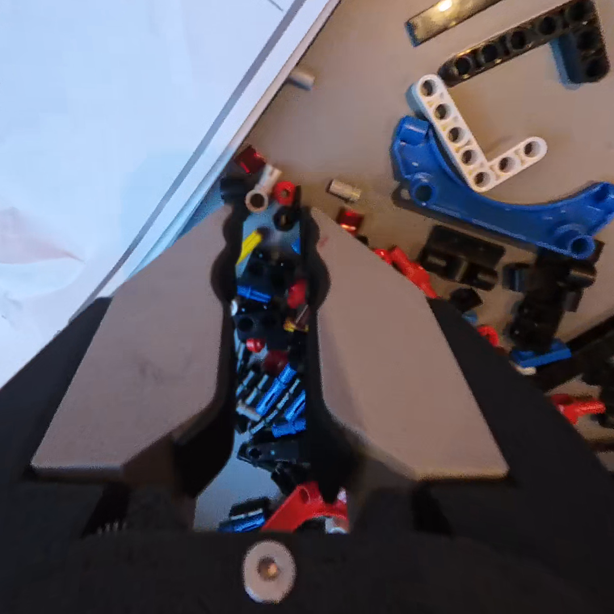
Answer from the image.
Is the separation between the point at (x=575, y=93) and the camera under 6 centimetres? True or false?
false
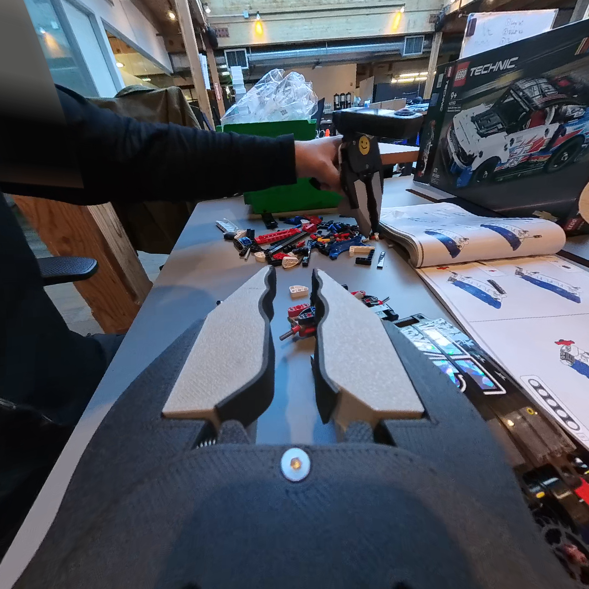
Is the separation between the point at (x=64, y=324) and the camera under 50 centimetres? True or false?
true
